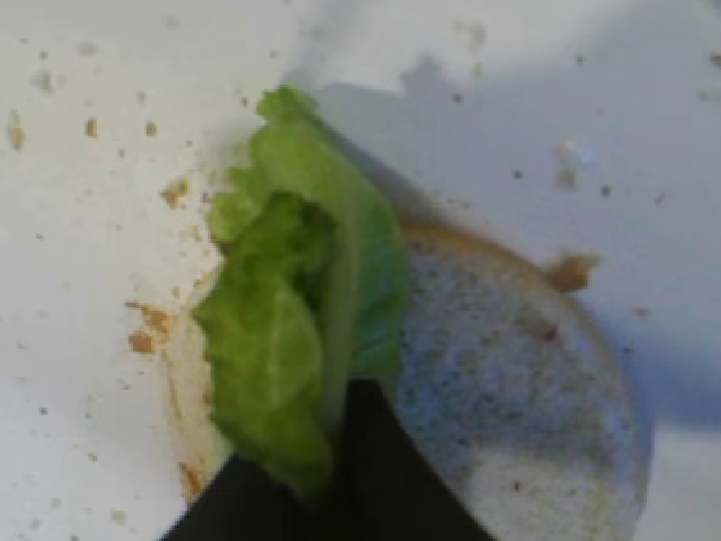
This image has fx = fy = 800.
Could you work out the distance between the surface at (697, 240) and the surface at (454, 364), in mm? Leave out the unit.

45

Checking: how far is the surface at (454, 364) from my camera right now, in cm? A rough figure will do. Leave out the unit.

14

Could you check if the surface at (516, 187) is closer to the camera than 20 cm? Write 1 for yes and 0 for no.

1

